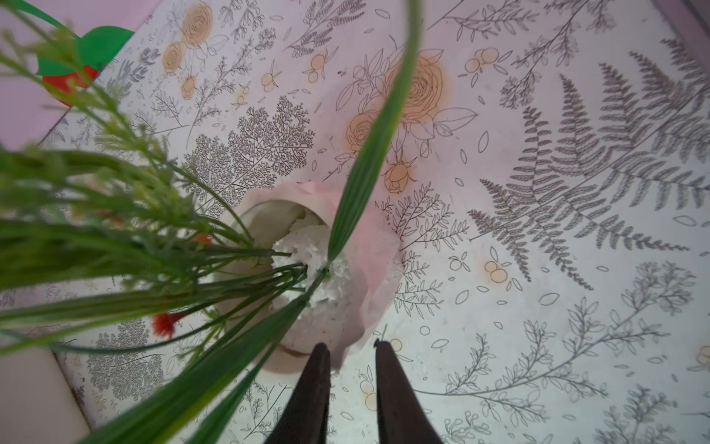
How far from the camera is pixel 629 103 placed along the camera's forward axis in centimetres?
13.0

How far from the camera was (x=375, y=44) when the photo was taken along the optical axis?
0.584ft

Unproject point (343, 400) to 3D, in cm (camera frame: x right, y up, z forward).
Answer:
(-0.5, -12.5, 18.3)

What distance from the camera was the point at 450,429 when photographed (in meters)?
0.159

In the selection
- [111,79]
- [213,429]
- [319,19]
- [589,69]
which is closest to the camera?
[213,429]

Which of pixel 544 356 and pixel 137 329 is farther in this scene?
pixel 137 329

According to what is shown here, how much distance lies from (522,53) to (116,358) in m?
0.450

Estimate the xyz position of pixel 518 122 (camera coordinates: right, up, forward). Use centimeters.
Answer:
(10.0, 5.3, 14.7)

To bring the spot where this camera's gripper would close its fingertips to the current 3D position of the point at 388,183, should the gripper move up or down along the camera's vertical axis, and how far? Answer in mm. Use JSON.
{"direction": "up", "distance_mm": 73}

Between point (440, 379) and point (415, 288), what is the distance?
0.184 feet

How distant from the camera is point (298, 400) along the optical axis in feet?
0.223

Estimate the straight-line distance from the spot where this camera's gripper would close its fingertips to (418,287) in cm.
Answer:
8.4

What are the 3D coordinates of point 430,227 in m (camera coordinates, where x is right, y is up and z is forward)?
(0.053, -0.006, 0.163)

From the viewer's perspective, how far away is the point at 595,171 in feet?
0.442

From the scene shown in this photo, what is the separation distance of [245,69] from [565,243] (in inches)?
10.38

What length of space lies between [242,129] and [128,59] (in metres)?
0.187

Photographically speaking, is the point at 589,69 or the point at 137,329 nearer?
the point at 589,69

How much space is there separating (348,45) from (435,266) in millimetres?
161

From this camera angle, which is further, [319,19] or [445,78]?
[319,19]

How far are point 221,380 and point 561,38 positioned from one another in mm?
220

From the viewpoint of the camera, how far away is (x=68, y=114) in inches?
12.45

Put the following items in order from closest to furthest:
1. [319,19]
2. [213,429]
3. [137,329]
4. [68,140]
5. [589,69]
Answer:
[213,429], [589,69], [319,19], [137,329], [68,140]

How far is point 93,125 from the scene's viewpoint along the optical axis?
29.7cm

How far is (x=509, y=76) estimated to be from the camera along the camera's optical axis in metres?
0.149

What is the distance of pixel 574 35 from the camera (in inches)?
5.44

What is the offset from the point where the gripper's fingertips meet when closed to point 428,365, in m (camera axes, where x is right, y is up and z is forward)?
(0.051, -0.040, 0.068)

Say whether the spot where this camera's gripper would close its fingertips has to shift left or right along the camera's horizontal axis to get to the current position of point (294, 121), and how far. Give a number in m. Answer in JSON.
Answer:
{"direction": "left", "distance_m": 0.046}
